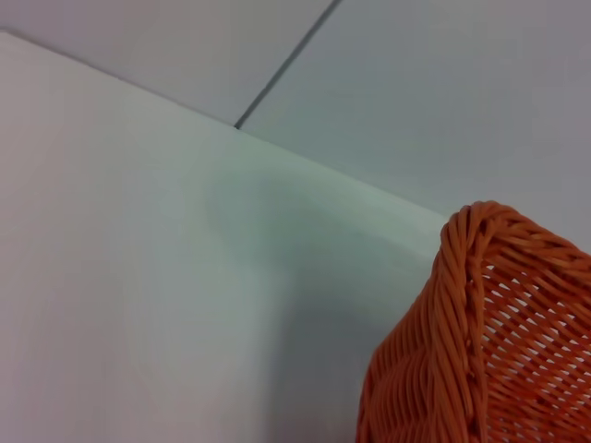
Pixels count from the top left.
depth reading for the spot at pixel column 144, row 74:
13 inches
3D dist the spot at pixel column 343, row 352 to the spot at pixel column 311, row 183:
5 inches
camera-to-spot at pixel column 328, row 348 distance:
12 inches
the spot at pixel column 268, row 125 camera range:
15 inches
closest to lens, the spot at pixel column 343, row 352 or the spot at pixel column 311, row 183:
The spot at pixel column 343, row 352
